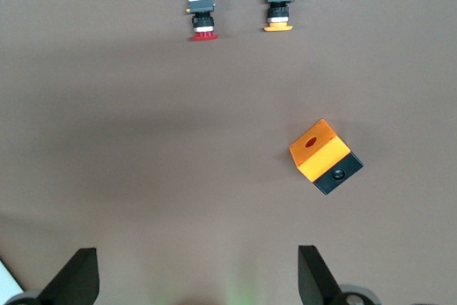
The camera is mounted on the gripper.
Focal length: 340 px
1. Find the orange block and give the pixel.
323,155
